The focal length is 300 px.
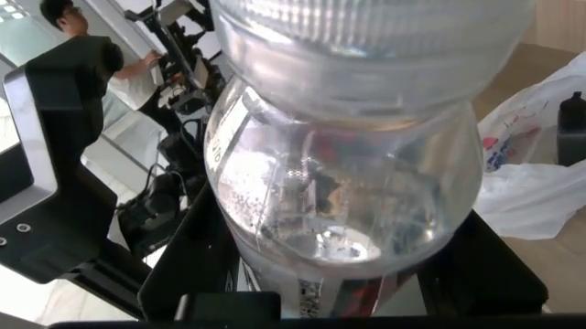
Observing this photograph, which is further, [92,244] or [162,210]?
[162,210]

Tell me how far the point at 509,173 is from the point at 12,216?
21.77 inches

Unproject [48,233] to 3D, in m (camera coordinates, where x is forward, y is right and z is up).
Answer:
(0.220, -0.182, -0.053)

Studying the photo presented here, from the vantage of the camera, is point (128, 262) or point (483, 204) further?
point (483, 204)

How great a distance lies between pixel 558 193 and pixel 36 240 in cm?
62.0

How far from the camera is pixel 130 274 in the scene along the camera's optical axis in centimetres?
27.8

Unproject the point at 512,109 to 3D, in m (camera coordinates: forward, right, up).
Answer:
(0.563, 0.418, 0.102)

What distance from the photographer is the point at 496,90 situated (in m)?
0.73

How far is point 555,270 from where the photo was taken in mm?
449

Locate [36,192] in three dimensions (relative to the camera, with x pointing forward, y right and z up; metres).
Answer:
(0.207, -0.179, -0.021)

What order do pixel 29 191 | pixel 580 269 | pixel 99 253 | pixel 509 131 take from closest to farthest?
pixel 29 191 < pixel 99 253 < pixel 580 269 < pixel 509 131

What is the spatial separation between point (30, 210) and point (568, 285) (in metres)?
0.64

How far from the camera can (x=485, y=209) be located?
452 millimetres

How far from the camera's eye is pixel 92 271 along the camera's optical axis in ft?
0.85

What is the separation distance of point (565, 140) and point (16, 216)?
2.254 feet

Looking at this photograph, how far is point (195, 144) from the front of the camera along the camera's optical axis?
0.59 metres

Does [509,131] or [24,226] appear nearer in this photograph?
[24,226]

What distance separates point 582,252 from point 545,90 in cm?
28.4

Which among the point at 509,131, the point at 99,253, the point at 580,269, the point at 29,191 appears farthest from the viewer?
the point at 509,131

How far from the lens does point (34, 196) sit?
20.6 cm

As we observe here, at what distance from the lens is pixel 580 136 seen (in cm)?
46.0

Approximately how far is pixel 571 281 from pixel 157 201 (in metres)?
0.70

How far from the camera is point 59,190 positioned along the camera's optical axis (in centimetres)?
20.8
